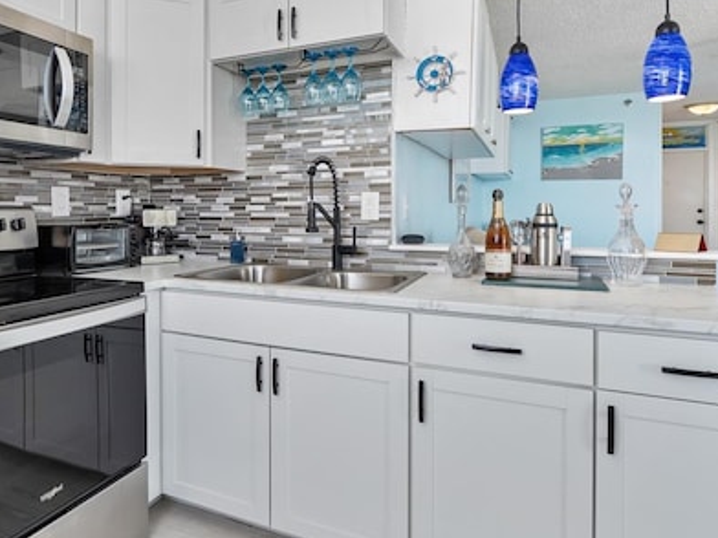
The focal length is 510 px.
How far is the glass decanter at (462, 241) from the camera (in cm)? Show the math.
Edge pixels: (462, 182), (462, 277)
Physical span ≈ 36.3 cm
Apparent span = 277 - 182 = 95 px
Distance from the camera = focal length · physical span / apparent span = 510 · 36.3 / 95 = 194.9 cm
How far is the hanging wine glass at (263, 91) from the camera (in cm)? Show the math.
Edge pixels: (262, 69), (263, 114)
Physical span ≈ 20.9 cm
Apparent span = √((263 - 262)² + (114 - 69)²) = 45 px
Distance from the camera = focal length · physical span / apparent span = 510 · 20.9 / 45 = 236.9 cm
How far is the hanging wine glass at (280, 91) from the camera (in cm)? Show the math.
Edge pixels: (277, 64), (280, 112)
Physical span ≈ 22.0 cm
Apparent span = √((280 - 277)² + (112 - 64)²) = 48 px
Distance from the camera = focal length · physical span / apparent span = 510 · 22.0 / 48 = 233.8 cm
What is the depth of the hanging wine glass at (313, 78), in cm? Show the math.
Edge pixels: (313, 51), (313, 106)
Physical span ≈ 24.1 cm
Apparent span = 106 - 51 = 55 px
Distance from the camera = focal length · physical span / apparent span = 510 · 24.1 / 55 = 223.5 cm
